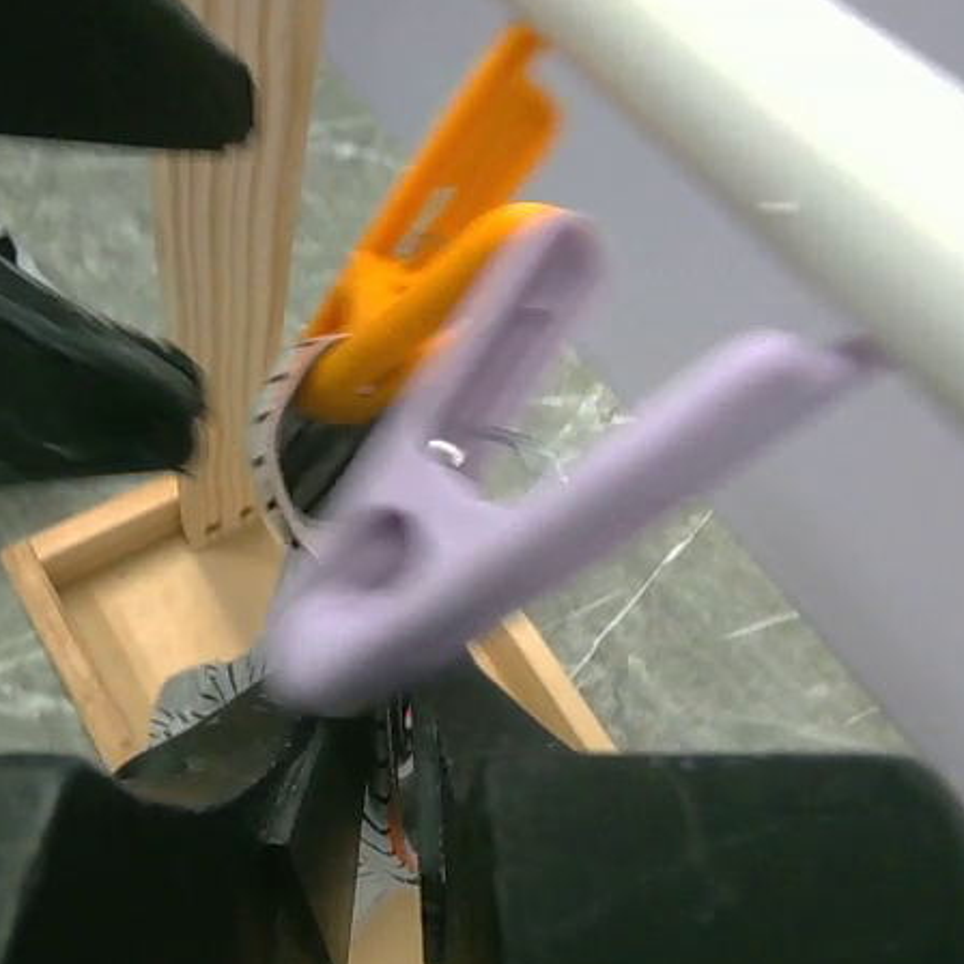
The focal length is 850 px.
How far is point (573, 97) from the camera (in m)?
0.536
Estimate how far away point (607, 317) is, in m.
0.605
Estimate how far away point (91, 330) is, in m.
0.081
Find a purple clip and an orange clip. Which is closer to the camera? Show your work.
Purple clip: at (420, 564), depth ≈ 9.6 cm
Orange clip: at (450, 214), depth ≈ 11.9 cm
Compare the depths: 9.6 < 11.9
Closer: purple clip
